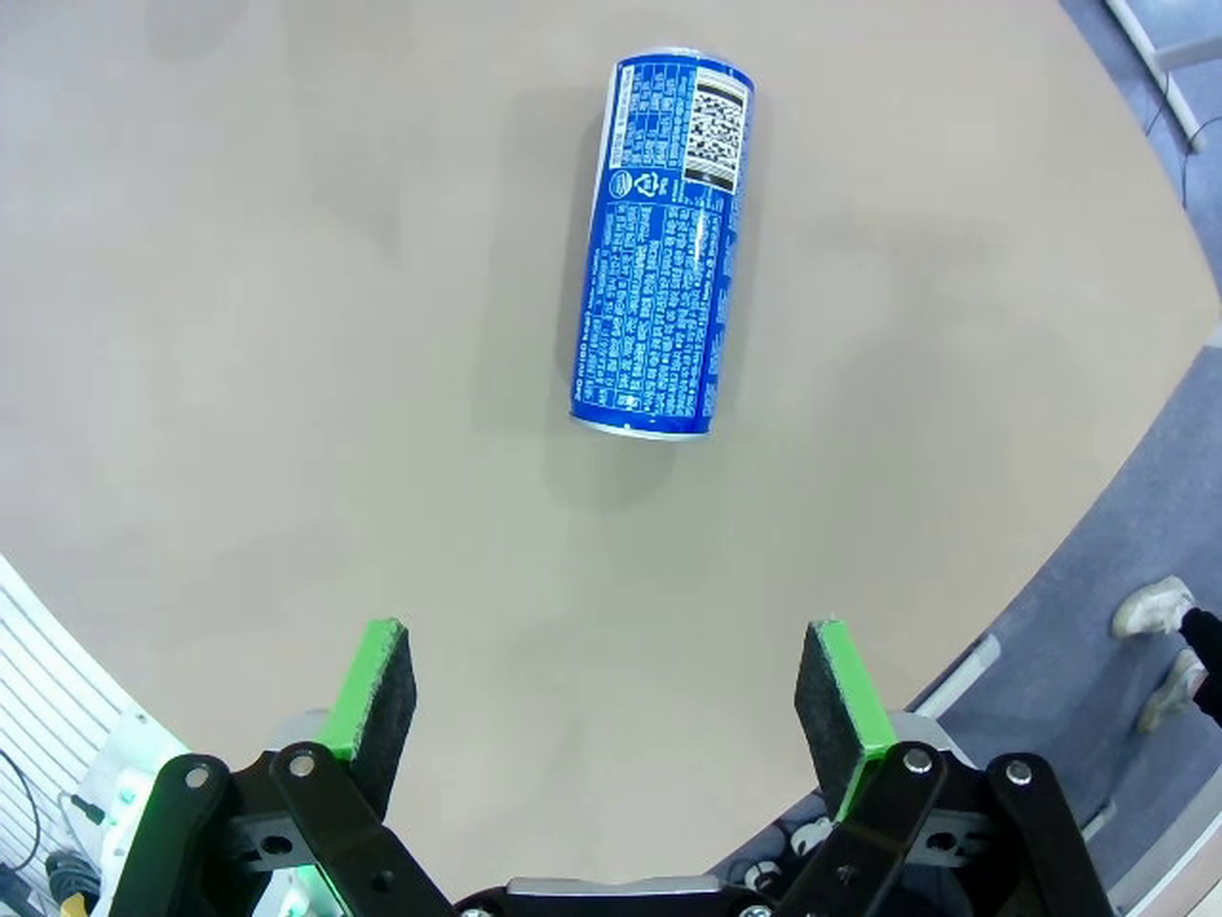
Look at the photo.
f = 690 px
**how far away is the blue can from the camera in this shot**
21.7 centimetres.

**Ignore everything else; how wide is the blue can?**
4.9 centimetres.

